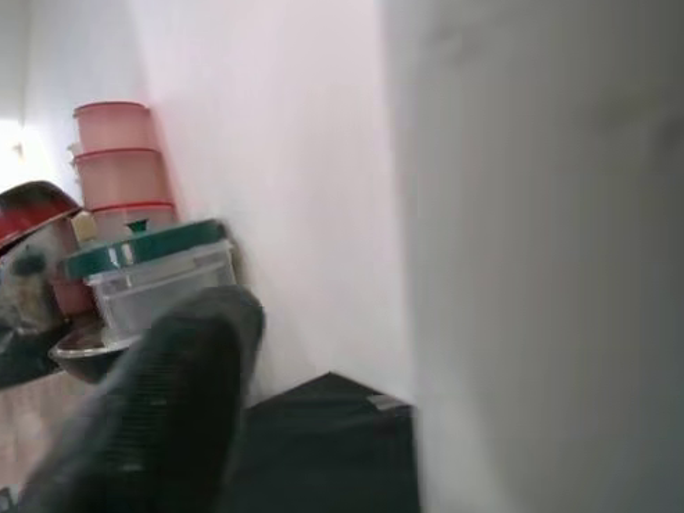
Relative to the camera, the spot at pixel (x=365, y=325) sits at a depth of thirty-three inches.
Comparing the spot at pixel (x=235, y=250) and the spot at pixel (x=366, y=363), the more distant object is the spot at pixel (x=235, y=250).
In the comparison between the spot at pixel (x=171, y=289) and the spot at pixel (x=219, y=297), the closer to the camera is the spot at pixel (x=219, y=297).
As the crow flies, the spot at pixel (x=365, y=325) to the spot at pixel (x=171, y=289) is eighteen inches.
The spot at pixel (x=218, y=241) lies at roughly forty-six inches from the camera.
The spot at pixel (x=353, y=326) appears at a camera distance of thirty-four inches.
